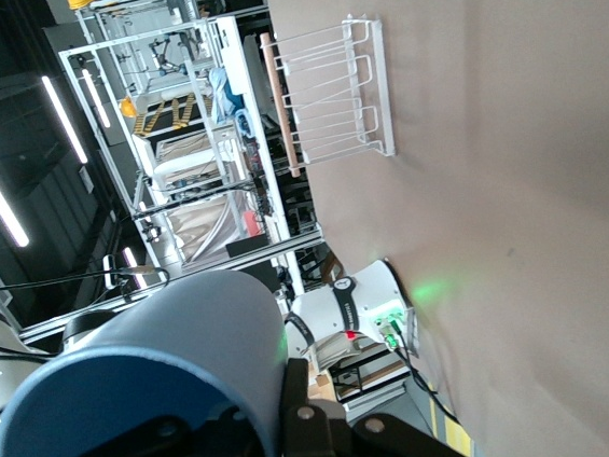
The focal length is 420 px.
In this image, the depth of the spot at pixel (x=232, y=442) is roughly 0.10 metres.
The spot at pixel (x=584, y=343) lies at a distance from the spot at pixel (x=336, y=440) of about 0.46 metres.
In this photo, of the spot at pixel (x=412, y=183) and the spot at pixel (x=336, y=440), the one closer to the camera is the spot at pixel (x=336, y=440).
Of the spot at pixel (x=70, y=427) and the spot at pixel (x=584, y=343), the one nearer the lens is the spot at pixel (x=70, y=427).
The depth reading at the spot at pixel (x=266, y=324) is 0.15 metres.
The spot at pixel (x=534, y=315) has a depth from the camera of 0.52 metres.
